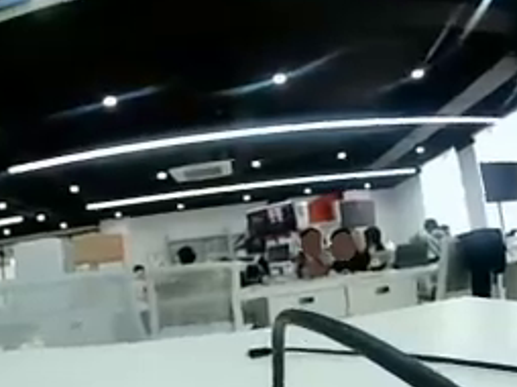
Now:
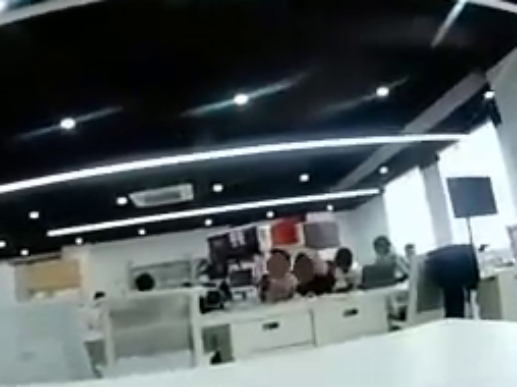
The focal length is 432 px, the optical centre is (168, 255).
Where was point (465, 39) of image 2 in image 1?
[498, 25]
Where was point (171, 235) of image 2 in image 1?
[210, 209]
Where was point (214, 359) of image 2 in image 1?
[254, 327]
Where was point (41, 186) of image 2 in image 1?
[81, 161]
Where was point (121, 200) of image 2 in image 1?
[160, 175]
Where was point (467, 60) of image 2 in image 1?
[501, 45]
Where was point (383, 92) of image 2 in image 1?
[418, 75]
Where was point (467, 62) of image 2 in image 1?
[501, 47]
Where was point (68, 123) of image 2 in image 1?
[109, 101]
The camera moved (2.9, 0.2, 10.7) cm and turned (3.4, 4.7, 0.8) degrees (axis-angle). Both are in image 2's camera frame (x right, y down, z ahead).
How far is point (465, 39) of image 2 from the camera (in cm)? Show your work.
In image 1: (498, 25)
Lens distortion: too large to triangulate
Depth by eye ~ 304.1 cm
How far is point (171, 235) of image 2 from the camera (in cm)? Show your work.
In image 1: (210, 209)
Lens distortion: small
With the camera's turn undone = (210, 209) rotated by (-3.4, -4.7, -0.8) degrees = (174, 235)
Parallax in x = 174 - 171 = 3 px, too small to triangulate
Depth by eye ~ 542.3 cm
